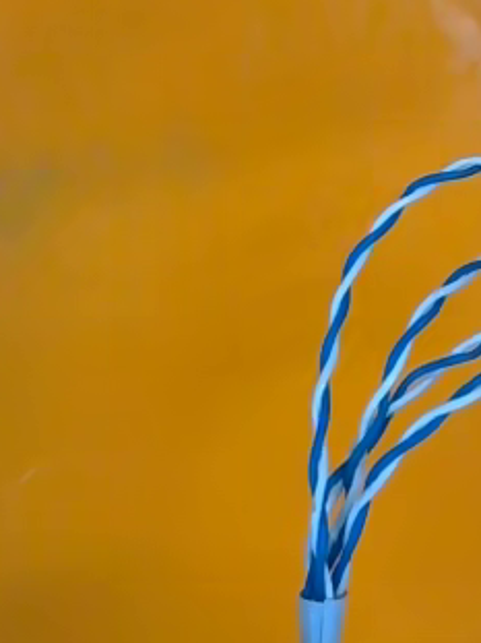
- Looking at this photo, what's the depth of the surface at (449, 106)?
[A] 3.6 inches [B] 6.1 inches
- [B] 6.1 inches
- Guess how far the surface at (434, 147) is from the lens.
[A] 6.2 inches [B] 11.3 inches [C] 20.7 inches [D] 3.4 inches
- [A] 6.2 inches
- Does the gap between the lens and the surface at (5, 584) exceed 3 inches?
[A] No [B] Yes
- [B] Yes
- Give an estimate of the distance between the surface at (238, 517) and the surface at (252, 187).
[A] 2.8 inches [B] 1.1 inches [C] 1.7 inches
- [A] 2.8 inches
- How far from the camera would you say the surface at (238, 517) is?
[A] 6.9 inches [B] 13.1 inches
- [A] 6.9 inches
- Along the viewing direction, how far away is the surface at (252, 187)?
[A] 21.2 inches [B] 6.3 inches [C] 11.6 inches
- [B] 6.3 inches
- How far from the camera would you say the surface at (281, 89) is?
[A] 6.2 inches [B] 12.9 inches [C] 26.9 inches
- [A] 6.2 inches
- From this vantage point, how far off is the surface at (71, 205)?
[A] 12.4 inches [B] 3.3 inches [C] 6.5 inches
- [C] 6.5 inches
